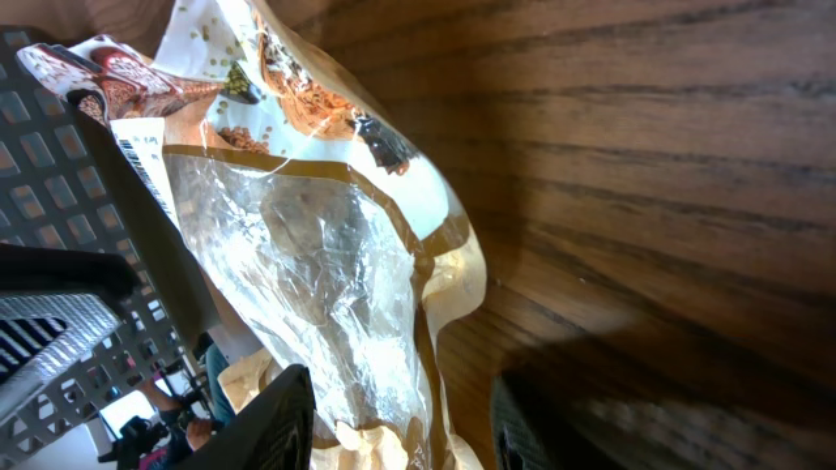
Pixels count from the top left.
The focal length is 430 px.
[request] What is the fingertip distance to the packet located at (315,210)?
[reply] 4.5 centimeters
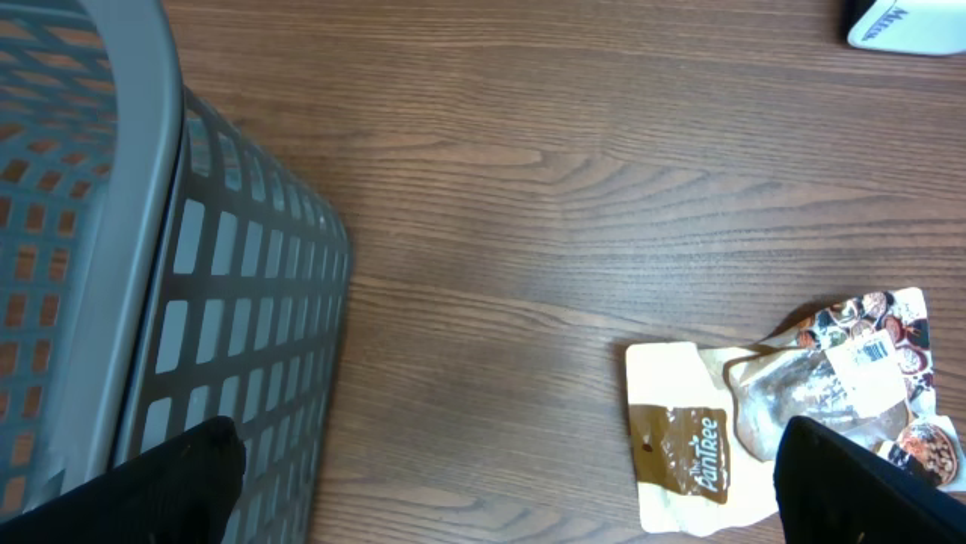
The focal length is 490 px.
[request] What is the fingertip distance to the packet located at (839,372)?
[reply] 34.4 centimeters
